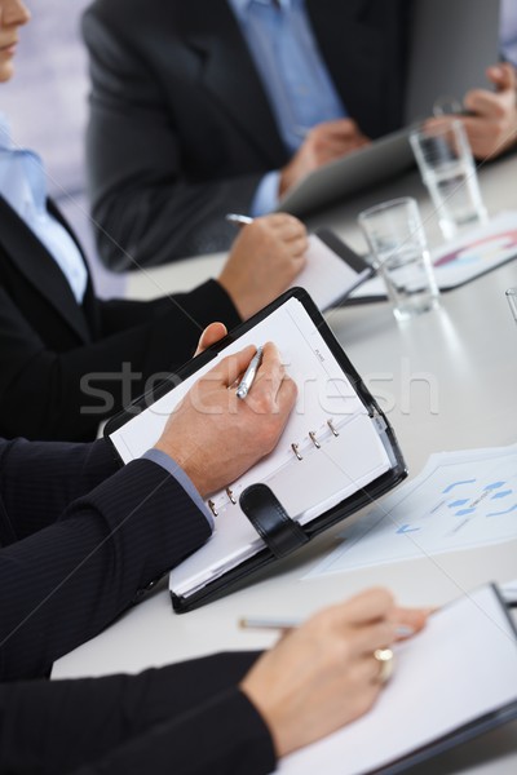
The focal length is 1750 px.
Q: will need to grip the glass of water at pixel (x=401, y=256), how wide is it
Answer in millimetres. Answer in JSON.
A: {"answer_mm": 63}
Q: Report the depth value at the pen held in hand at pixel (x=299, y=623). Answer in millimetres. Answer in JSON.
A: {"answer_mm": 1231}
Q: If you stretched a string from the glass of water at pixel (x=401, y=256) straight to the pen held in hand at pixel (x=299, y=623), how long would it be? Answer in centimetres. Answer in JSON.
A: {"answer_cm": 89.2}
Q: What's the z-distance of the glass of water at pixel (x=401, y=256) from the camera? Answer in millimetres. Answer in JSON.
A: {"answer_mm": 2053}
